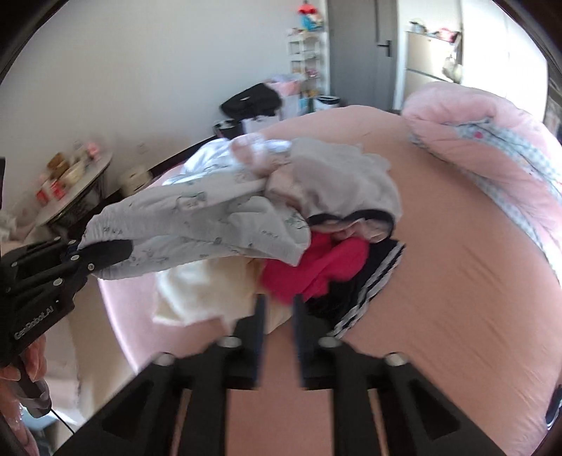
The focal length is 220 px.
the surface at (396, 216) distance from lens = 0.326 m
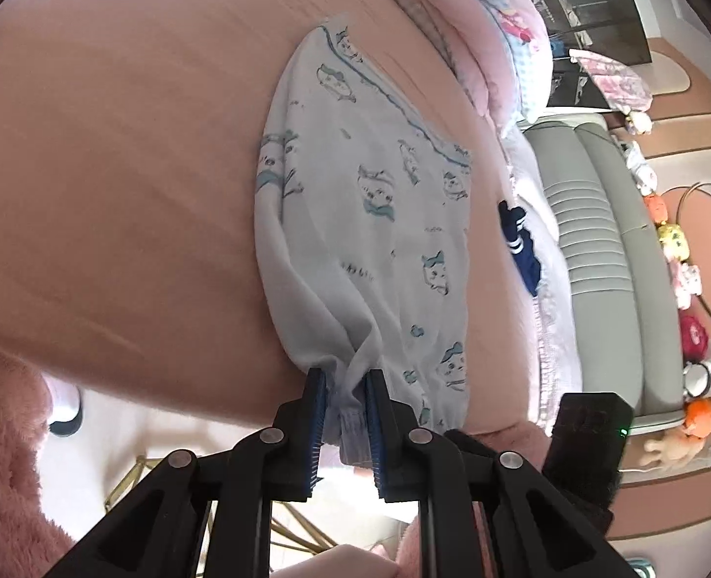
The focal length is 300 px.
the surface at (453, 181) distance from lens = 0.297 m
